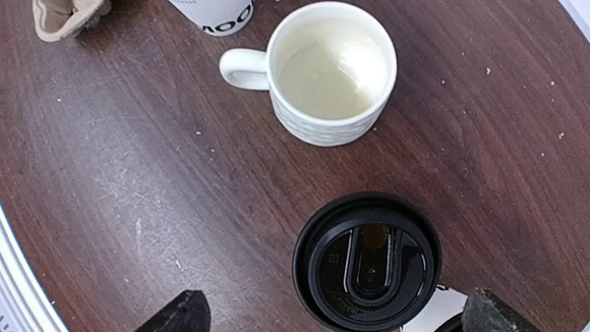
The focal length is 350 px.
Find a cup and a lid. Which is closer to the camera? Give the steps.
Cup: at (327, 70), depth ≈ 31.0 cm
Lid: at (367, 256), depth ≈ 18.1 cm
Comparison: 18.1 < 31.0
Answer: lid
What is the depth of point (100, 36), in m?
0.311
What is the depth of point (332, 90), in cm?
30.9
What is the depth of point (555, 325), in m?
0.292
